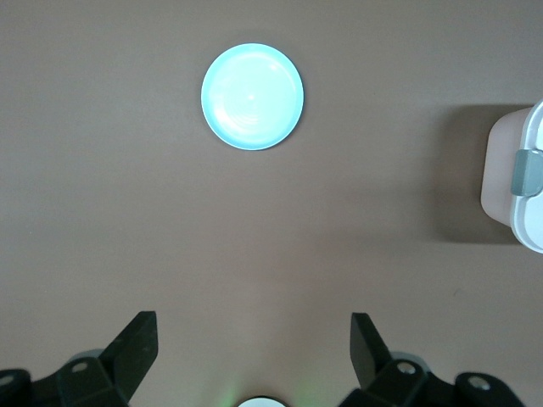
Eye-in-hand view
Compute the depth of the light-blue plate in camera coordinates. 59.7 cm
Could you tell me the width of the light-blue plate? 18.4 cm
